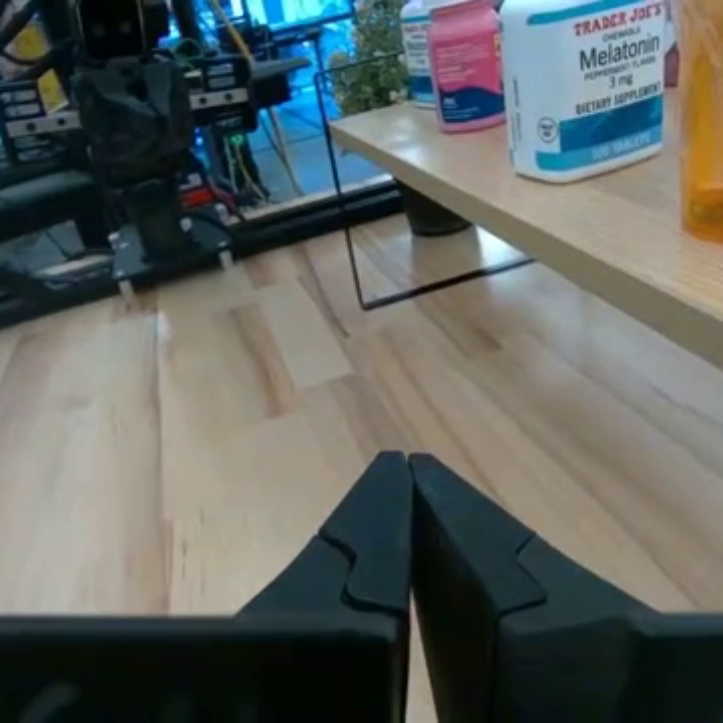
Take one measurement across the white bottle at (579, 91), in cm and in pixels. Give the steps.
Physical size ≈ 5.4 cm
Edges: (505, 91), (661, 91)
Size in the image = 661 − 505 = 156 px
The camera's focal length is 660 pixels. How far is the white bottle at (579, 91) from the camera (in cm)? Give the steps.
Depth = focal length × physical size / size in the image = 660 × 5.4 / 156 = 22.8 cm
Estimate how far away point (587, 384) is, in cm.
37.8
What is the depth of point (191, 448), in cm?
40.4
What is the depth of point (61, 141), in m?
0.469
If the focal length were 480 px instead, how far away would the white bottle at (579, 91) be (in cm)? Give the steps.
Depth = focal length × physical size / size in the image = 480 × 5.4 / 156 = 16.6 cm
